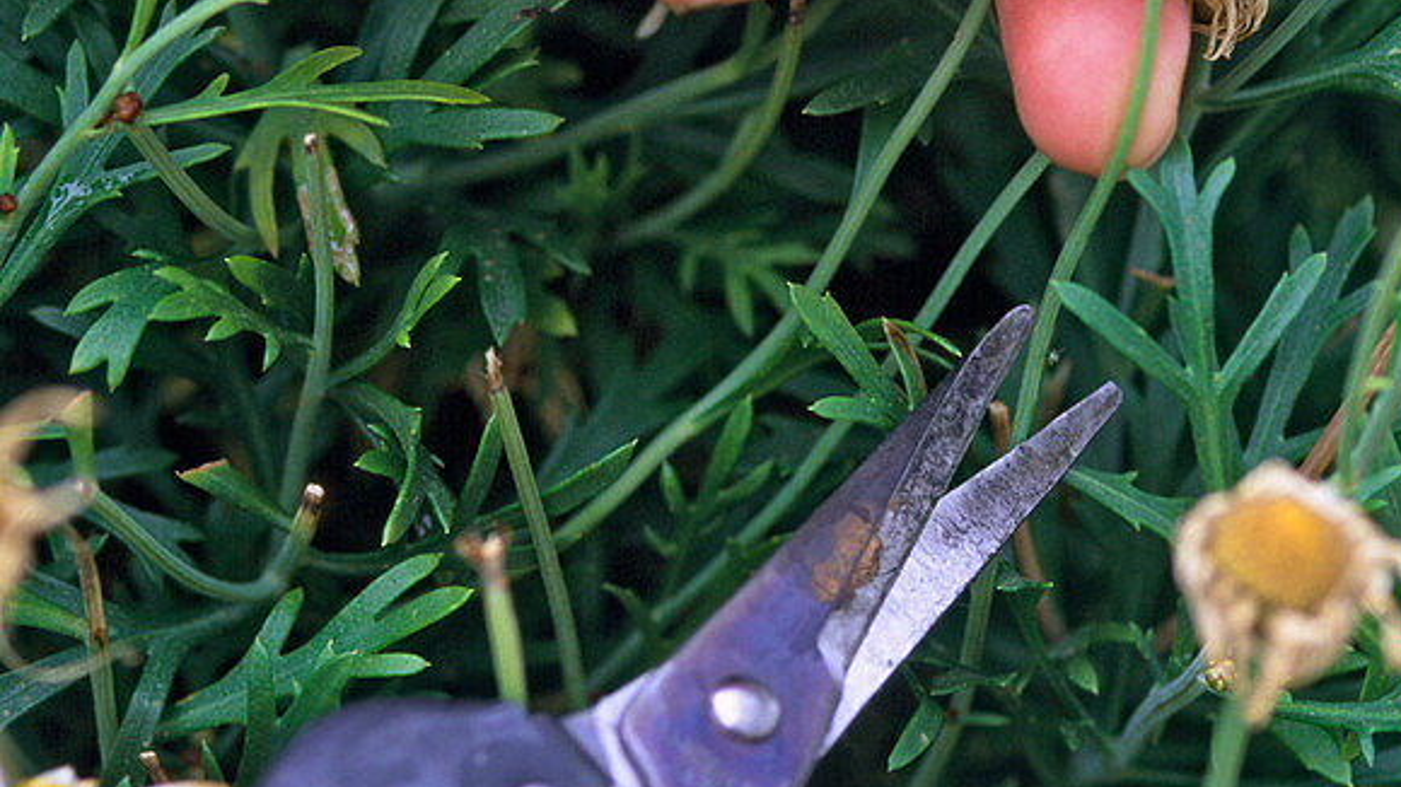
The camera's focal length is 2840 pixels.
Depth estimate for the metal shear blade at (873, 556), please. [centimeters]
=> ~29.3 cm.
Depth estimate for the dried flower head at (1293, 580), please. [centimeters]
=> ~23.4 cm.
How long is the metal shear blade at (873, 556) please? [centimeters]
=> ~6.6 cm.
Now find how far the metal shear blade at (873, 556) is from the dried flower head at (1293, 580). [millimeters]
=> ~68 mm.
